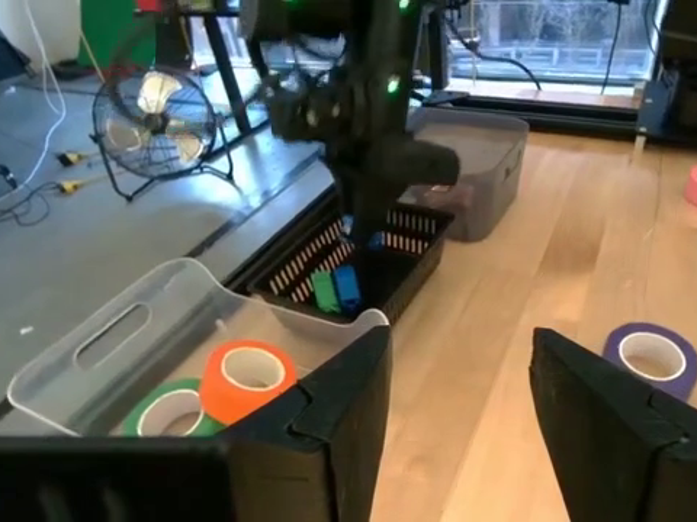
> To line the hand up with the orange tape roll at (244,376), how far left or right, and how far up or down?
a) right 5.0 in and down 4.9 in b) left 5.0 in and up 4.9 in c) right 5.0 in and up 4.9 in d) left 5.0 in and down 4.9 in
d)
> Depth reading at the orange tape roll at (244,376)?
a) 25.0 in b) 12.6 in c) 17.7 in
b)
